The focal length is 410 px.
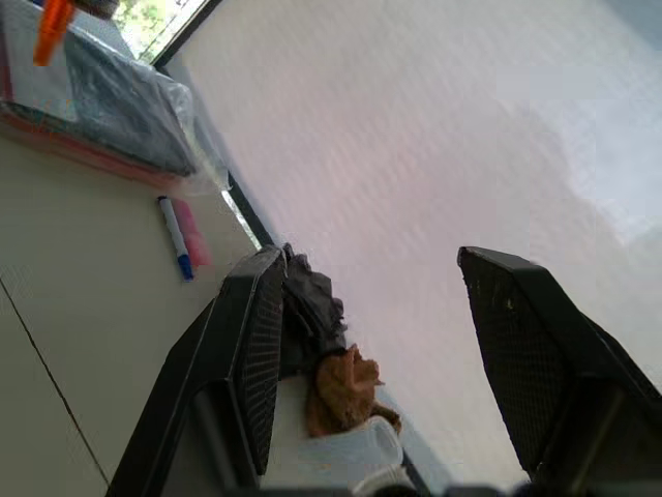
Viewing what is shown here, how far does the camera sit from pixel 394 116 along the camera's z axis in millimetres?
768

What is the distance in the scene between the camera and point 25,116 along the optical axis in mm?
378

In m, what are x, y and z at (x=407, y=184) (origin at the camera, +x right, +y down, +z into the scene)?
(0.149, -0.114, 0.762)

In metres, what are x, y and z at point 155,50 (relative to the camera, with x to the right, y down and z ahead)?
(-0.419, -0.479, 0.992)

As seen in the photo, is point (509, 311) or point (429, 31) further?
point (429, 31)

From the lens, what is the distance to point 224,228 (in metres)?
0.629

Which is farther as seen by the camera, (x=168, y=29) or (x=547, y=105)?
(x=168, y=29)

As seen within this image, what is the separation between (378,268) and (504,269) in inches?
27.94

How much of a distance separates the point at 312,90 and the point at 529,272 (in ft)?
2.711

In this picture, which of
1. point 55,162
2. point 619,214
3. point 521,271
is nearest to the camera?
point 521,271

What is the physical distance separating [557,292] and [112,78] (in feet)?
1.827

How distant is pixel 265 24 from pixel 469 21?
0.426 metres

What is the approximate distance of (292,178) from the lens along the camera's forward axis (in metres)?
0.855

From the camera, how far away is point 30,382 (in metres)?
0.275

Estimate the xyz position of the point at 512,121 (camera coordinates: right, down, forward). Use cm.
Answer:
(31.6, -21.1, 69.1)

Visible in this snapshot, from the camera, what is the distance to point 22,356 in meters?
0.280

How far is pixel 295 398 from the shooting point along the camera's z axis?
513 mm

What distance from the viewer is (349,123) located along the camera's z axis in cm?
80.4

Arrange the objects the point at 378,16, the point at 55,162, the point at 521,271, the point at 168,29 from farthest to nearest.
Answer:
the point at 168,29
the point at 378,16
the point at 55,162
the point at 521,271

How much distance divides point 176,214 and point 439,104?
498 millimetres

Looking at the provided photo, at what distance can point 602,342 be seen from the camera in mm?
63

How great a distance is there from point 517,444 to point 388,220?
710 mm

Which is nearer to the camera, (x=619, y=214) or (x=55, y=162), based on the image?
(x=55, y=162)
